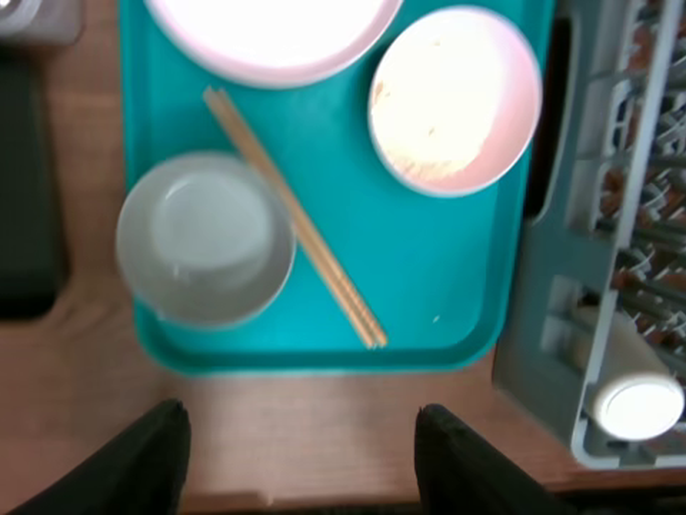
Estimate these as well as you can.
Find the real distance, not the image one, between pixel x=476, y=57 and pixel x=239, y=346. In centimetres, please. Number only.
28.7
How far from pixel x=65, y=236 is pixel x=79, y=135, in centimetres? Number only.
7.7
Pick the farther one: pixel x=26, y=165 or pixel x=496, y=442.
pixel x=496, y=442
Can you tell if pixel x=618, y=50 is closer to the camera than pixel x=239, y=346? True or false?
True.
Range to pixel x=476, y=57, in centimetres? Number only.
34.6
